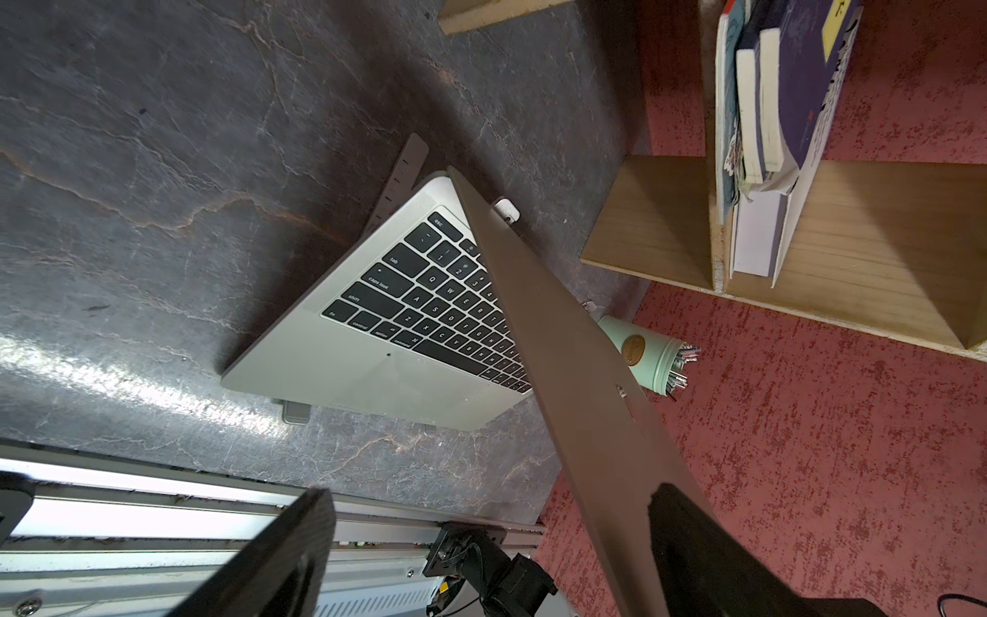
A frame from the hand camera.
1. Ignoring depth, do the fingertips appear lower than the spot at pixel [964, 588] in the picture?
no
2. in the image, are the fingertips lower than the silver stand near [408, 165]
yes
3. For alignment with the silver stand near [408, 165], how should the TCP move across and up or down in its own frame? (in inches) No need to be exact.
left 3 inches, up 2 inches
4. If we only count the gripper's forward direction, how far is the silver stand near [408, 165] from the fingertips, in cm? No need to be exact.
26 centimeters
